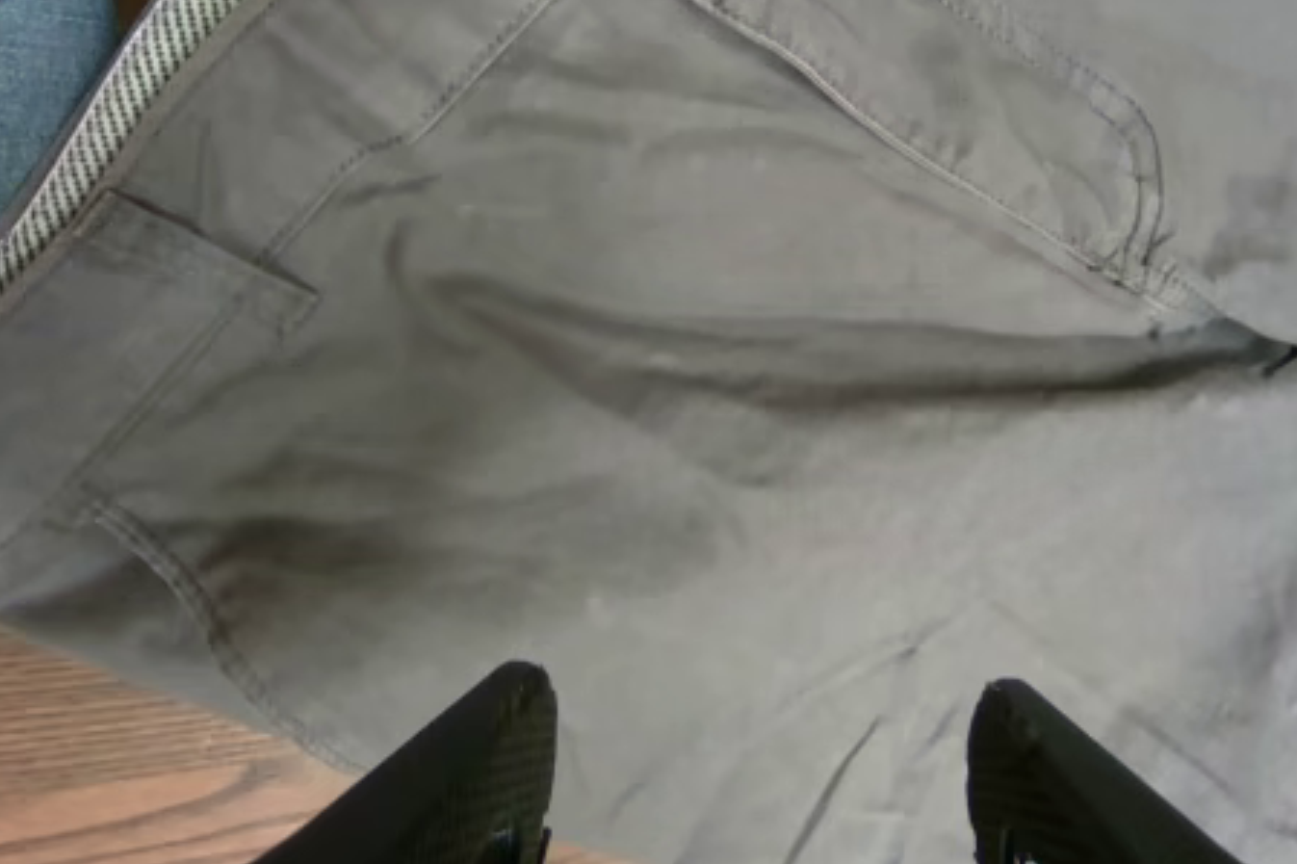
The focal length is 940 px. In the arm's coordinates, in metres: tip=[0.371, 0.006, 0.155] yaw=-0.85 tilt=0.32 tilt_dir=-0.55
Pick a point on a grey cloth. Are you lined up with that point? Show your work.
Grey cloth: at (671, 301)
Going straight down, the gripper lands at: (573, 295)
Offset right in the image ≈ 0.026 m
Offset up in the image ≈ -0.004 m
Image right, in the arm's axes = (cos(yaw), sin(yaw)) = (cos(-0.85), sin(-0.85)) = (0.660, -0.751)
Image up, in the arm's axes = (-sin(yaw), cos(yaw)) = (0.751, 0.660)
Move = offset right × image right + offset up × image up = 0.026 × (0.660, -0.751) + (-0.004) × (0.751, 0.660) = (0.014, -0.022) m
Goal = tip + move = (0.371, 0.006) + (0.014, -0.022) = (0.385, -0.016) m
Distance to move = √(0.014² + (-0.022)²) = 0.026 m
Lined up (within 0.02 m)? 0.026 ≥ 0.02, so no
